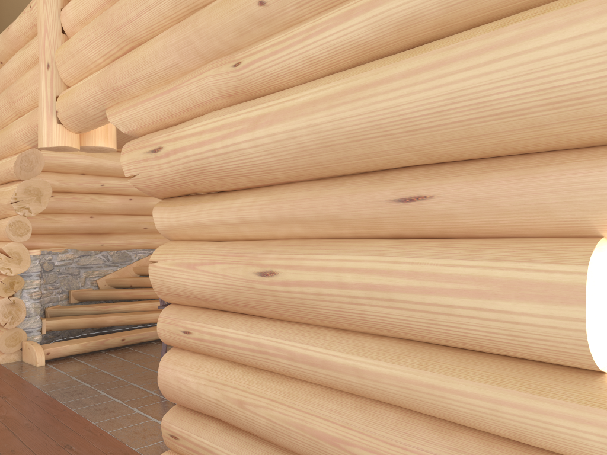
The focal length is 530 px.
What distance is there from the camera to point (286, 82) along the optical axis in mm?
2873

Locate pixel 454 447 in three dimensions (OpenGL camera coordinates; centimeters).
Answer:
(59, -85, -204)

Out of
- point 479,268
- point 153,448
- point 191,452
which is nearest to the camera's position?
point 479,268

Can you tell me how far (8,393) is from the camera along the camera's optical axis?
5.68 meters

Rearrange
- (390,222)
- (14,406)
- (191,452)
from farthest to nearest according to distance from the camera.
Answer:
1. (14,406)
2. (191,452)
3. (390,222)

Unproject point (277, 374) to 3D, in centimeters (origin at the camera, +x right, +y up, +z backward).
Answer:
(-14, -82, -293)

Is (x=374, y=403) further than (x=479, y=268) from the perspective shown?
Yes

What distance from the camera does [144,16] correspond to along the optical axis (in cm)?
395

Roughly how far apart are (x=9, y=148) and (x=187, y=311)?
464 centimetres

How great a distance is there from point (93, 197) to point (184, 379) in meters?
6.53

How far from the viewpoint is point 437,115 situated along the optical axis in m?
2.02

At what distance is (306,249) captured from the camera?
105 inches

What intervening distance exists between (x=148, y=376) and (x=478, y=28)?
5.56m

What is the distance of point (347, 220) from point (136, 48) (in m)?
2.54

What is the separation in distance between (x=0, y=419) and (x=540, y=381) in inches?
192

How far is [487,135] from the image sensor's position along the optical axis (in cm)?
195

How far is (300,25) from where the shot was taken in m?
2.74

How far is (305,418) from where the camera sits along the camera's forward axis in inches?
102

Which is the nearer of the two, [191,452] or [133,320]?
[191,452]

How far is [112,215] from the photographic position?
9323 millimetres

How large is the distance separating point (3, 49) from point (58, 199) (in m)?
2.54

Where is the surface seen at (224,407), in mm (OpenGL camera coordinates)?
(-462, -1055, -3072)

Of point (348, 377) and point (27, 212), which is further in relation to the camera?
point (27, 212)
